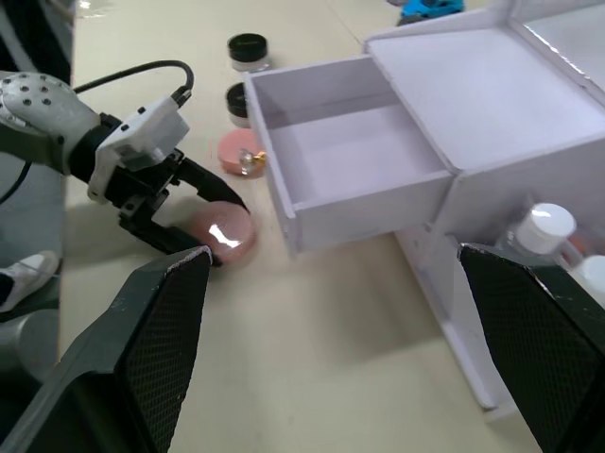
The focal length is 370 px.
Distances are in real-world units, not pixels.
<question>Please give distance of point (225,351) from point (327,15). Roughly is fine. Don't use digits.</question>
<answer>Five hundred twenty-seven millimetres</answer>
<question>Of point (189,176) and point (225,351), which sits deeper in the scene?</question>
<answer>Point (189,176)</answer>
<question>Next: point (179,164) or point (327,15), which is closer to the camera?</question>
<answer>Point (179,164)</answer>
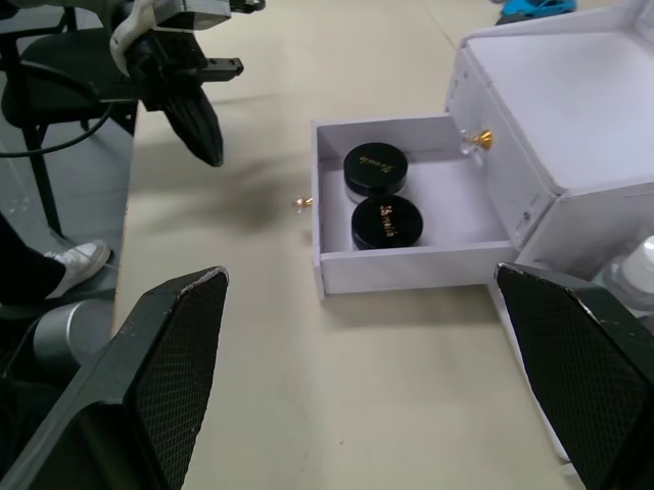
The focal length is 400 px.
<question>Please give distance of point (254,147) from point (164,252). Roughly is fine. Don't use digits.</question>
<answer>One hundred thirty-nine millimetres</answer>
<question>Of point (505,31) and point (254,147), which sits deeper in the scene?</question>
<answer>Point (254,147)</answer>
<question>Next: point (410,445) or point (260,259), which is closer to the camera?</question>
<answer>Point (410,445)</answer>
